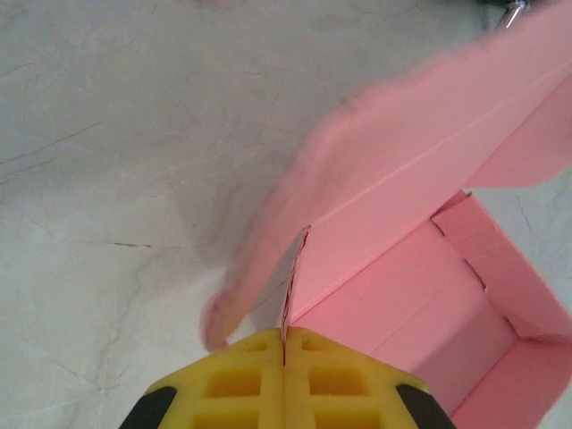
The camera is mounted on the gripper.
Query: Please determine whether the surface at (66,255) is closer to the camera than the surface at (198,156).
Result: Yes.
Query: Compute the depth of the surface at (311,307) in camera coordinates. (in centimeters)
Result: 20.8cm.
Query: What depth would a depth sensor at the camera report for the surface at (444,243)? (in centimeters)
Result: 25.2cm.
Query: Could you tell me how far apart the surface at (179,291) and the surface at (48,412) really are? (in centimeters)
Result: 7.6cm.
Query: What's the range from the camera to the surface at (118,177)? (in centimeters)
Result: 17.5cm.
Query: So how far away from us is the surface at (179,291) in this picture? (in centimeters)
Result: 18.3cm.
Query: Depth reading at the surface at (48,412)? (in centimeters)
Result: 15.6cm.
Query: Between the surface at (198,156) and the surface at (66,255), what's the distance? (in centimeters)
Result: 8.1cm.
